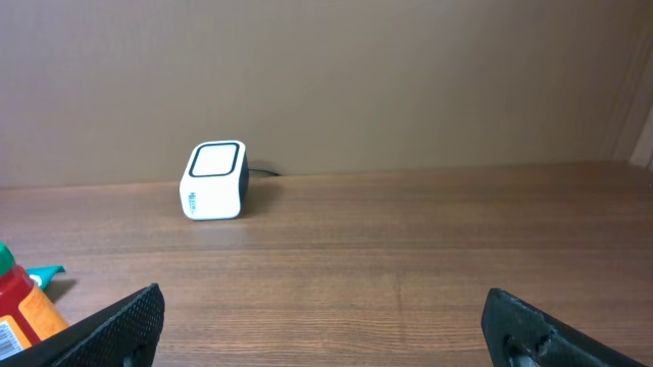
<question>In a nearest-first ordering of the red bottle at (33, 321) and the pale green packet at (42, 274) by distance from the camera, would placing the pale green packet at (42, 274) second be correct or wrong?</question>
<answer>Correct</answer>
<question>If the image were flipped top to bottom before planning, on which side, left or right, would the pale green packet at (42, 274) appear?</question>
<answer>Left</answer>
